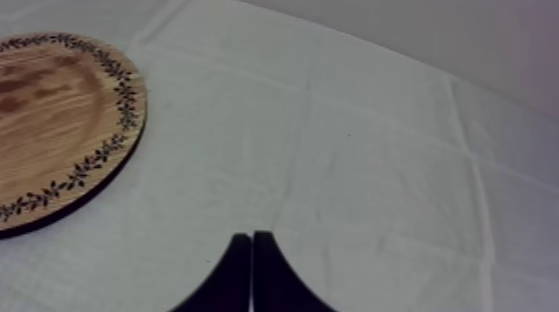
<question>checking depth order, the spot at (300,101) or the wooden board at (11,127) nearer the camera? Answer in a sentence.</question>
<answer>Of the spot at (300,101) and the wooden board at (11,127), the camera is closer to the wooden board at (11,127).</answer>
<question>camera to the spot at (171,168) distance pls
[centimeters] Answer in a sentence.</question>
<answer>From where the picture was taken, the spot at (171,168) is about 33.7 centimeters away.</answer>
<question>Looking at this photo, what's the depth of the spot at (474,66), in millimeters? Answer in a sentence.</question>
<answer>Looking through the camera, the spot at (474,66) is about 607 millimeters away.</answer>
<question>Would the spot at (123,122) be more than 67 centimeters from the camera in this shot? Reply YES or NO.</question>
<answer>NO.</answer>
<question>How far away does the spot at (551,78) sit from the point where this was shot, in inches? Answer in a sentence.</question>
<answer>Relative to the camera, the spot at (551,78) sits at a depth of 23.1 inches.</answer>
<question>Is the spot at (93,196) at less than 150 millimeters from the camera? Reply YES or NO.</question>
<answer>NO.</answer>
